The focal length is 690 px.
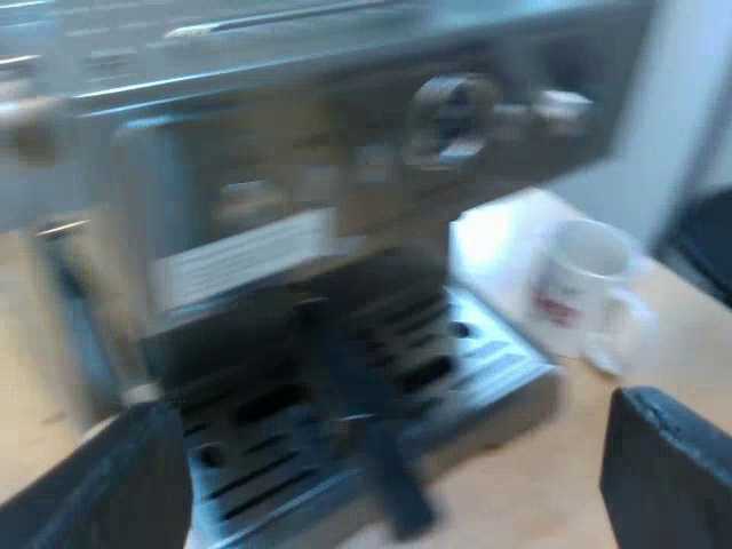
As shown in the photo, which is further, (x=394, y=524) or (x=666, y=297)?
(x=666, y=297)

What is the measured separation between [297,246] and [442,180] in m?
0.079

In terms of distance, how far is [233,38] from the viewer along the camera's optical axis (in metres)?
0.233

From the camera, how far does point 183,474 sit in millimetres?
119

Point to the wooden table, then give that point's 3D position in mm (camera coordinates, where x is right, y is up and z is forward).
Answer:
[549,456], at (131, -124, 523)

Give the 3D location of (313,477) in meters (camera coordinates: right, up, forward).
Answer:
(-0.037, -0.111, 0.415)

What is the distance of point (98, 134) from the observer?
21.0cm

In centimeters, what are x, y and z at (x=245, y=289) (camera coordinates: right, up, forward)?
(-5.0, 0.1, 26.9)

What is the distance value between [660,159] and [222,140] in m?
1.528

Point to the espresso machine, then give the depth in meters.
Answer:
(286, 149), 0.243 meters

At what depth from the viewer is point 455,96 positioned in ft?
0.941

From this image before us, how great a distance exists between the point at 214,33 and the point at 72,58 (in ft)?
0.151

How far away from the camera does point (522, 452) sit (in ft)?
1.715

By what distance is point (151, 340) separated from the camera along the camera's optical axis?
401 mm

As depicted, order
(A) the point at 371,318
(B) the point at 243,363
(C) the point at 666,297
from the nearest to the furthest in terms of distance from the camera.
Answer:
(B) the point at 243,363
(A) the point at 371,318
(C) the point at 666,297

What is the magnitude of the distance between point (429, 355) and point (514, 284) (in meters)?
0.201

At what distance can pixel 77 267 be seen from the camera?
0.352 meters

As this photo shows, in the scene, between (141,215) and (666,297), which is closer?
(141,215)

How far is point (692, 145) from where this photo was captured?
1503 mm
